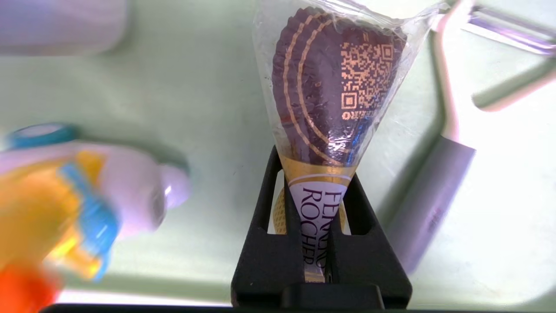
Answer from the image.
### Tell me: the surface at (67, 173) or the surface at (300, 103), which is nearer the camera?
the surface at (300, 103)

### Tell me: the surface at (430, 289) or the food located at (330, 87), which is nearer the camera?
the food located at (330, 87)

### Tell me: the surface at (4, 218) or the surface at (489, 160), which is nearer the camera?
the surface at (4, 218)

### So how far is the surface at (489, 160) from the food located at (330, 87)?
0.131 metres

